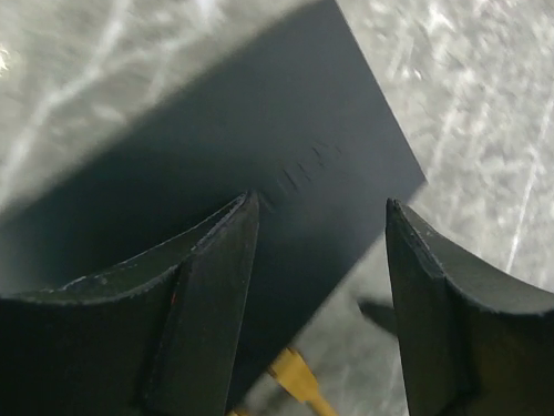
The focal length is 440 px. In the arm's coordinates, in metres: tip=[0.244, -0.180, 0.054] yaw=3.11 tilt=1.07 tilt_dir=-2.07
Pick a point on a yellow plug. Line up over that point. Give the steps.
Yellow plug: pixel (290, 371)
Going straight down, the gripper lands at: (291, 202)
Offset right in the picture ≈ 0.008 m
Offset up in the picture ≈ -0.071 m
Picture right, in the arm's axes = (cos(yaw), sin(yaw)) = (cos(3.11), sin(3.11)) = (-1.000, 0.032)
Picture up, in the arm's axes = (-sin(yaw), cos(yaw)) = (-0.032, -1.000)
Move = offset right × picture right + offset up × picture up = 0.008 × (-1.000, 0.032) + (-0.071) × (-0.032, -1.000) = (-0.006, 0.071) m
New position = tip + move = (0.244, -0.180) + (-0.006, 0.071) = (0.238, -0.109) m
Distance to move = √((-0.006)² + 0.071²) = 0.071 m
Lined up before moving (within 0.02 m)? 0.071 ≥ 0.02, so no
